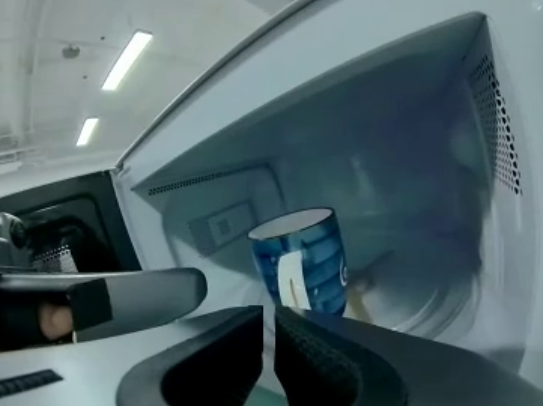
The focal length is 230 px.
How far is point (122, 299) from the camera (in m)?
0.092
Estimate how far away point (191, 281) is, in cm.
11.8
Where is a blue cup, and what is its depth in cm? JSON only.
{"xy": [297, 250], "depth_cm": 15.3}
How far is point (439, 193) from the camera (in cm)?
26.6
